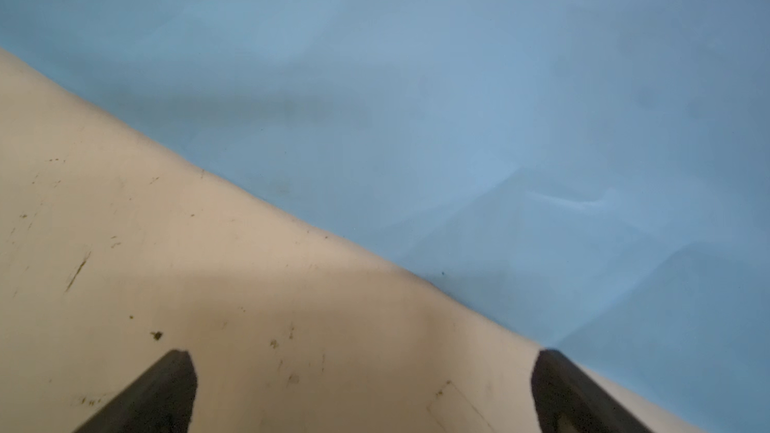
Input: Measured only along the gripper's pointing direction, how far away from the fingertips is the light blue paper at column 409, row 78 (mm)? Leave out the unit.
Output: 130
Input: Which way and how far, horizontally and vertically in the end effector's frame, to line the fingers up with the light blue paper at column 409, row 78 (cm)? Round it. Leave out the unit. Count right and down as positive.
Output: [3, -5]
